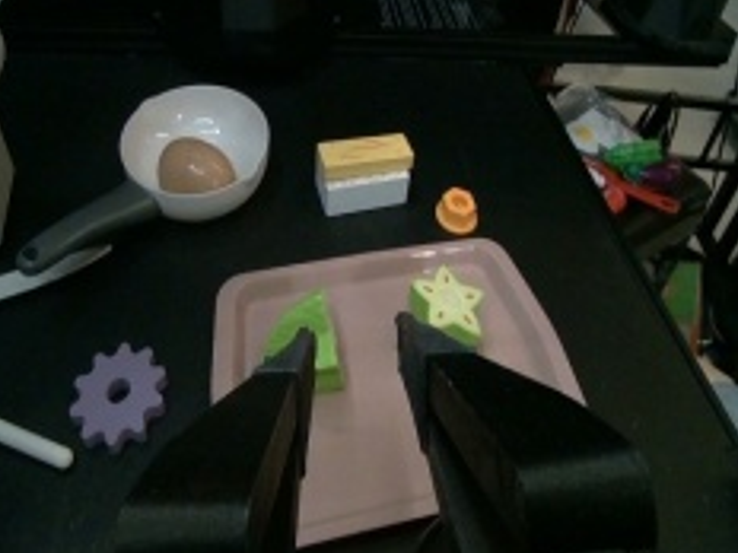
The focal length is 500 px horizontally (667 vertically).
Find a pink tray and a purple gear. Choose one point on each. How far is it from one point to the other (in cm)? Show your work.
Pink tray: pixel (367, 468), depth ≈ 28.9 cm
Purple gear: pixel (116, 405), depth ≈ 29.6 cm
Offset across the image ≈ 15.2 cm
Depth offset = 29.6 − 28.9 = 0.7 cm
Distance = √(offset across the image² + depth offset²) = √(15.2² + 0.7²) = 15.2 cm
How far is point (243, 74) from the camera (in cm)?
51.2
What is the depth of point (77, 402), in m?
0.295
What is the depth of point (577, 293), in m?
0.379
